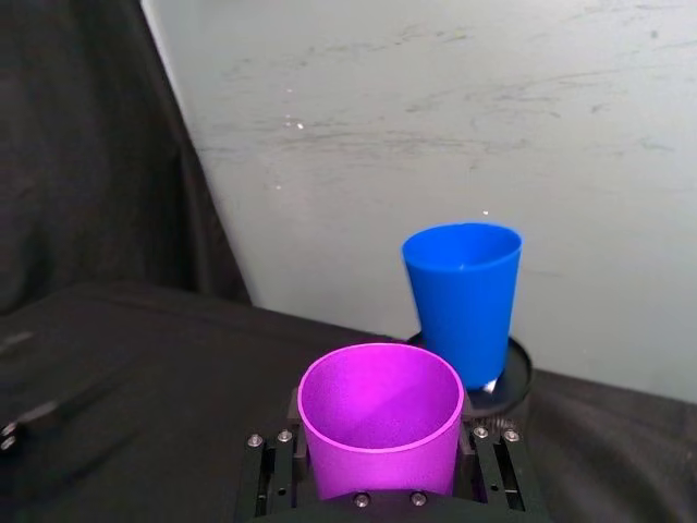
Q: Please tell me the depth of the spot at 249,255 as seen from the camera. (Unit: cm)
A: About 99.0 centimetres
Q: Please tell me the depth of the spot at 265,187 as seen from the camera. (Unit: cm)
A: About 86.5 centimetres
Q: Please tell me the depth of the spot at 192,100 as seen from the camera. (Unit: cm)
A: About 86.5 centimetres
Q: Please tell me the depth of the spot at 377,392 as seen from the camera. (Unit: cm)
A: About 15.6 centimetres
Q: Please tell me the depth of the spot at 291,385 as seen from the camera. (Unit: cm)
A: About 41.9 centimetres
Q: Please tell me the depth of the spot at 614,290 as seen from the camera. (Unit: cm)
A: About 57.5 centimetres
